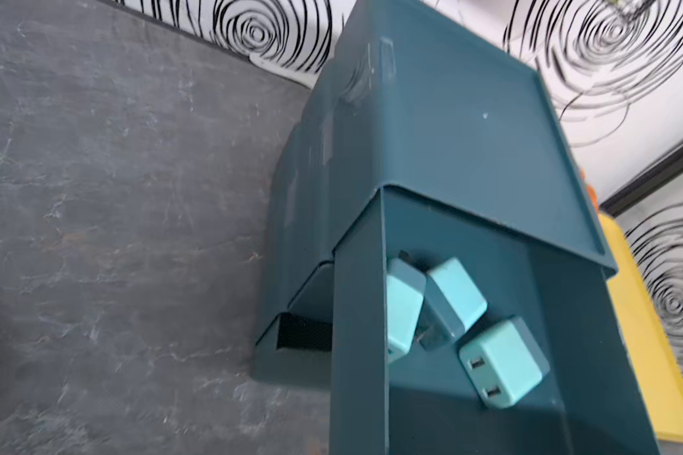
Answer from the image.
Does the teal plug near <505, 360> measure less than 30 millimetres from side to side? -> no
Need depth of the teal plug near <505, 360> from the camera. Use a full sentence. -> From the viewpoint of this photo, the teal plug near <505, 360> is 271 millimetres away.
